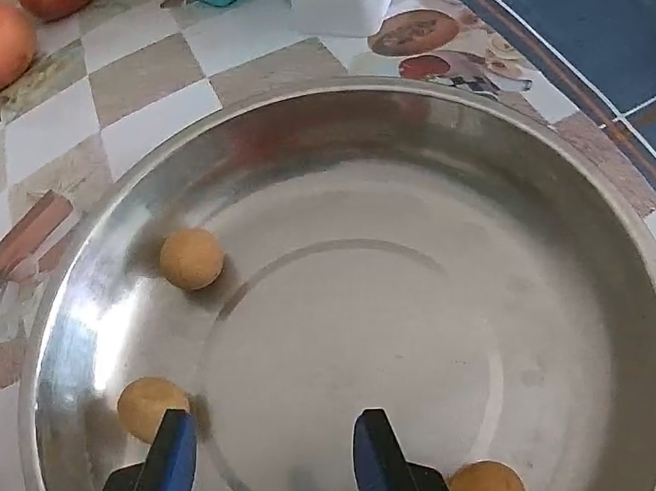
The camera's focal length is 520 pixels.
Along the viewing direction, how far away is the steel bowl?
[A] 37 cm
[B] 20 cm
B
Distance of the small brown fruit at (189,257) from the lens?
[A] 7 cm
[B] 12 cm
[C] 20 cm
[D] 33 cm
C
